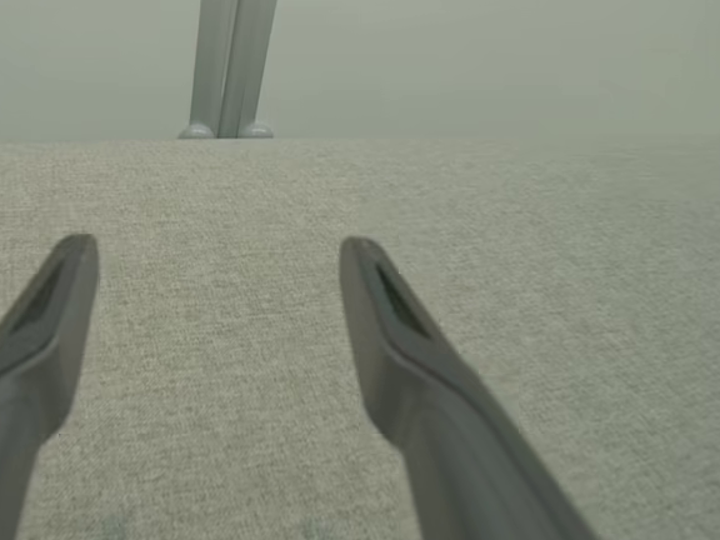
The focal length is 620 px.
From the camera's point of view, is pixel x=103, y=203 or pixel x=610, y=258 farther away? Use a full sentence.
In terms of distance to the camera, between pixel x=610, y=258 and pixel x=103, y=203 the larger belongs to pixel x=610, y=258.
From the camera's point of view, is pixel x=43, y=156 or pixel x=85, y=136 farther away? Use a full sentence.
In terms of distance to the camera, between pixel x=85, y=136 and pixel x=43, y=156 the larger belongs to pixel x=85, y=136.
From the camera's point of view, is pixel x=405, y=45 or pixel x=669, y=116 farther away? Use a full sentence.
In terms of distance to the camera, between pixel x=669, y=116 and pixel x=405, y=45 the larger belongs to pixel x=669, y=116.
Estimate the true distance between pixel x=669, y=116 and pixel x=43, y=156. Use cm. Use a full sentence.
In the real scene, pixel x=669, y=116 and pixel x=43, y=156 are separated by 88.1 cm, point to point.
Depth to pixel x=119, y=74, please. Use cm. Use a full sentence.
Measured from the camera, pixel x=119, y=74 is 55.2 cm away.
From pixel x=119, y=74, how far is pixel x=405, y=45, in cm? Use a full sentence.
Pixel x=119, y=74 and pixel x=405, y=45 sit about 31.0 cm from each other.
